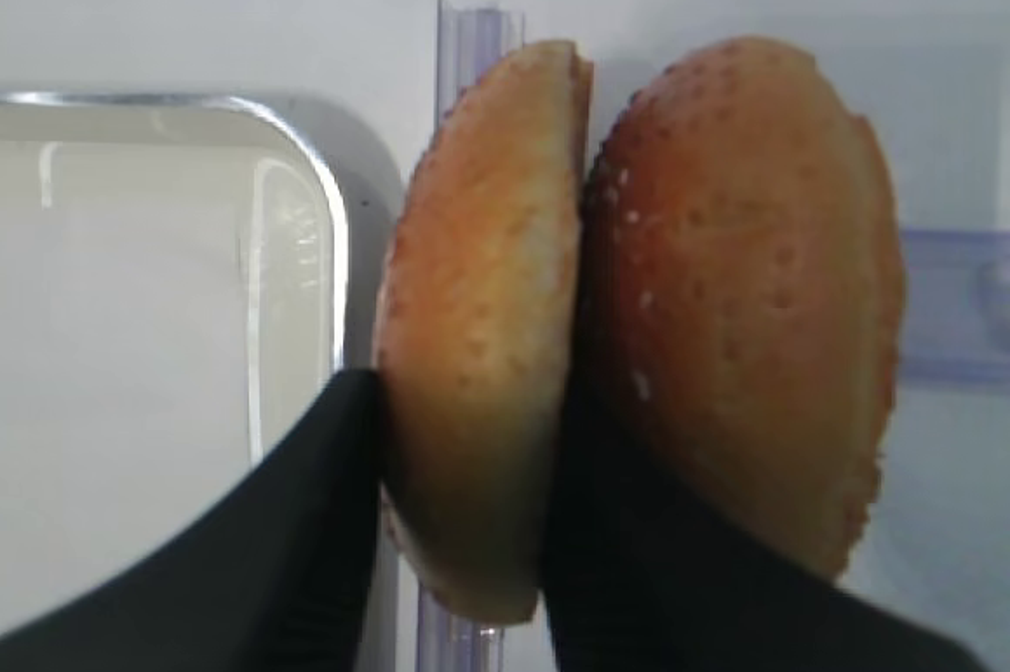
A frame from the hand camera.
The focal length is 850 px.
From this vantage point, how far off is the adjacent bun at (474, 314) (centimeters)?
10cm

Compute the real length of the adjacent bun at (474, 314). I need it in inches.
3in

